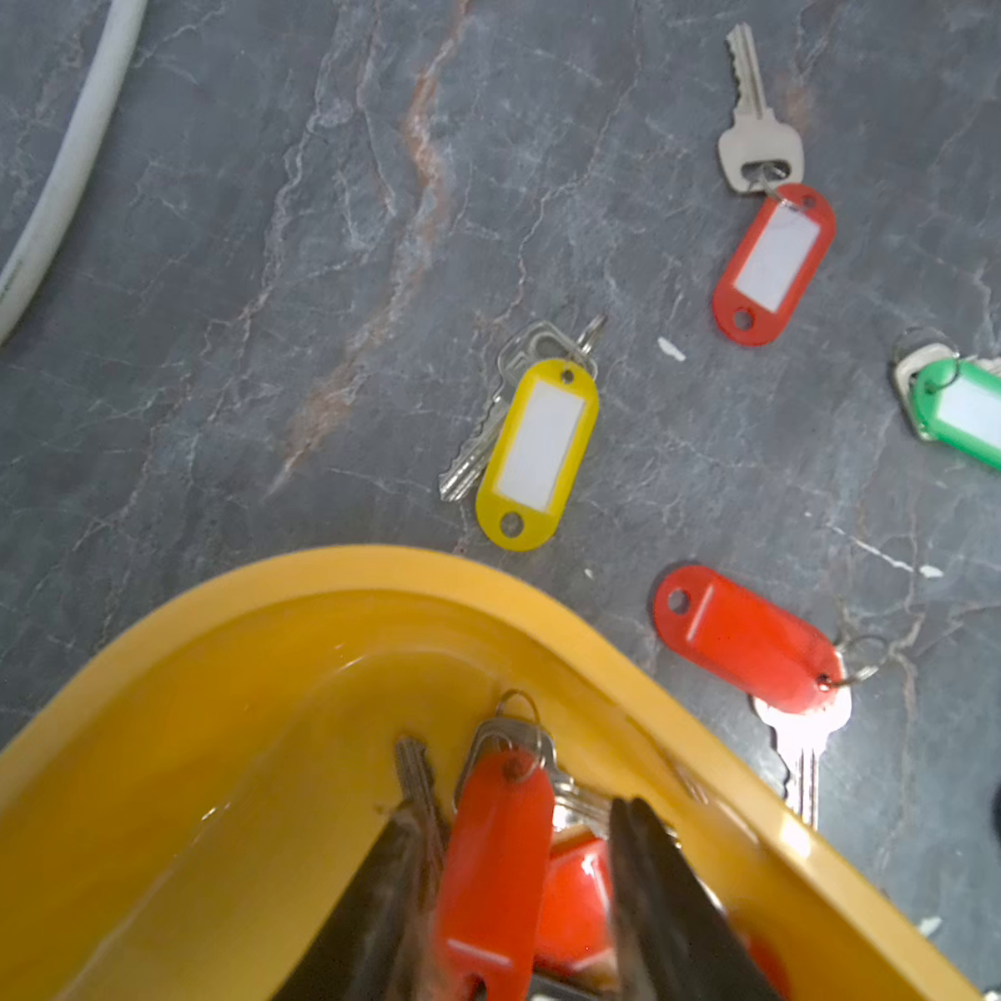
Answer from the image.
width of the red tag near 777,259:
22 mm.
Euclidean the red tag near 777,259–the yellow-tagged key near 521,498:
98 mm.
the red-tagged key near 721,627 longest dimension:
48 mm.
the red-tagged key near 721,627 est. width:
22 mm.
